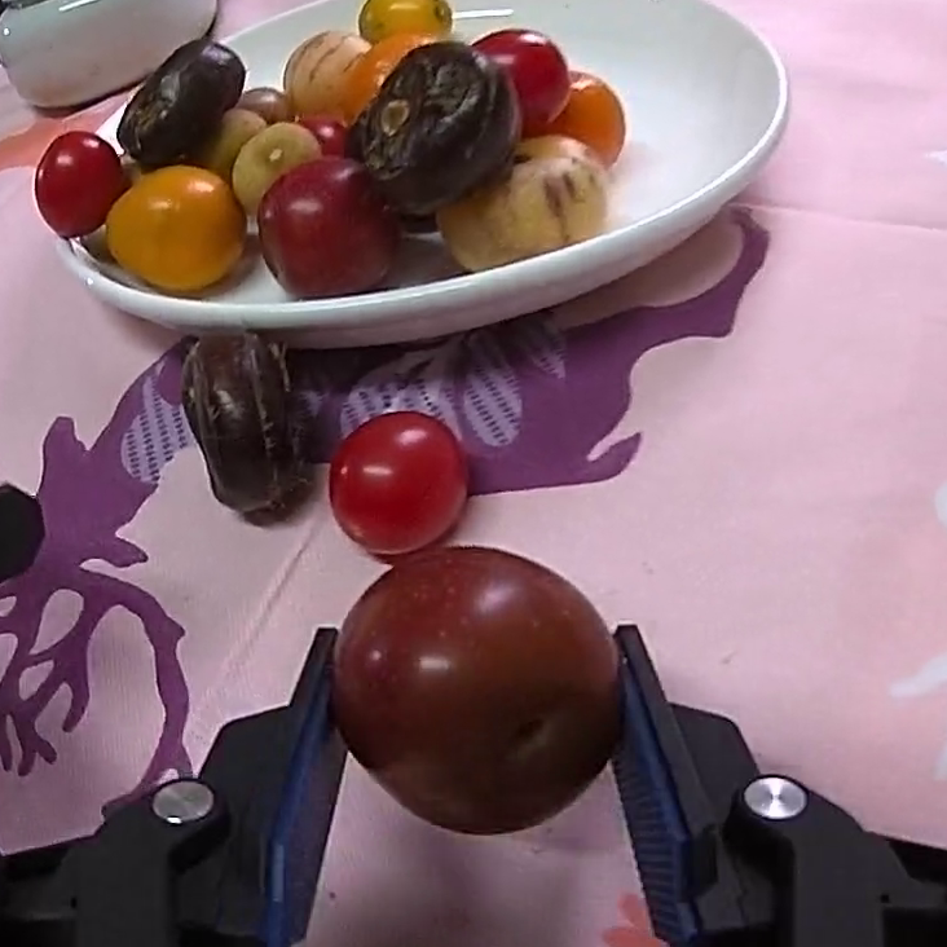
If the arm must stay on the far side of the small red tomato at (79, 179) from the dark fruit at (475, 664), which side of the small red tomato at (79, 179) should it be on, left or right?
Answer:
Left.
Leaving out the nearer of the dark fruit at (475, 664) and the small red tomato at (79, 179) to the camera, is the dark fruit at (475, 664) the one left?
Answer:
No.
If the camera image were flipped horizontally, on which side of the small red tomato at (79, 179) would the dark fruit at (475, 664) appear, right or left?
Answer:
Left.
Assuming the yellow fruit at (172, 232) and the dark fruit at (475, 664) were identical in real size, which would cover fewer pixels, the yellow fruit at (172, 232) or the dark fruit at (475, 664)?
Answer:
The yellow fruit.
